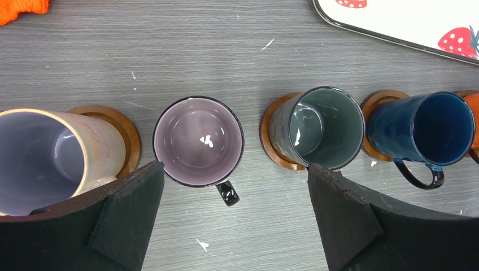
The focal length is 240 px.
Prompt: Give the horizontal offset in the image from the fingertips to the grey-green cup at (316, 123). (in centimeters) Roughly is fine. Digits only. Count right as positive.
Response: +11

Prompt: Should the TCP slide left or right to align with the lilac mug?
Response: left

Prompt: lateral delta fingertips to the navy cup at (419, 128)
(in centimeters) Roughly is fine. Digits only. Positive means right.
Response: +27

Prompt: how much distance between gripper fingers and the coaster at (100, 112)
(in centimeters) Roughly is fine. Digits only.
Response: 23

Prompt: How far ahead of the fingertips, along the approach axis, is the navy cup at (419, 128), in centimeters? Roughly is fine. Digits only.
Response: 15

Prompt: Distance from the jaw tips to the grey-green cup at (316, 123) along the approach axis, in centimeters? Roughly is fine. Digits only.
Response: 15

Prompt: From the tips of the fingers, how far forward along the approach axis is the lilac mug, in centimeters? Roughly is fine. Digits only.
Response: 12

